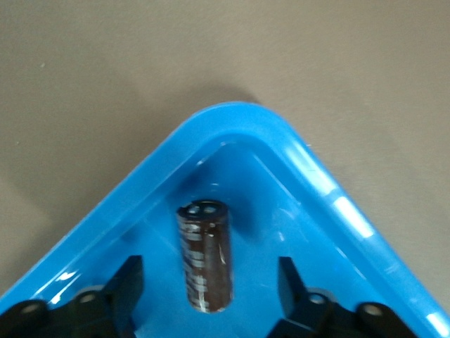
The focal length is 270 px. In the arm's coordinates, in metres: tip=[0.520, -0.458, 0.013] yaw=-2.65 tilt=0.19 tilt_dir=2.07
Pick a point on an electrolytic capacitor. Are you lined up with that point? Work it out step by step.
Electrolytic capacitor: at (204, 255)
Spot straight below the gripper: (210, 275)
Offset right in the image ≈ -0.002 m
Offset up in the image ≈ 0.017 m
Image right, in the arm's axes = (cos(yaw), sin(yaw)) = (cos(-2.65), sin(-2.65)) = (-0.882, -0.472)
Image up, in the arm's axes = (-sin(yaw), cos(yaw)) = (0.472, -0.882)
Move = offset right * image right + offset up * image up = -0.002 * (-0.882, -0.472) + 0.017 * (0.472, -0.882) = (0.010, -0.014) m
Goal = tip + move = (0.520, -0.458) + (0.010, -0.014) = (0.530, -0.472) m
Distance to move = sqrt(0.010^2 + (-0.014)^2) = 0.017 m
Lined up (within 0.02 m)? 0.017 < 0.02, so yes
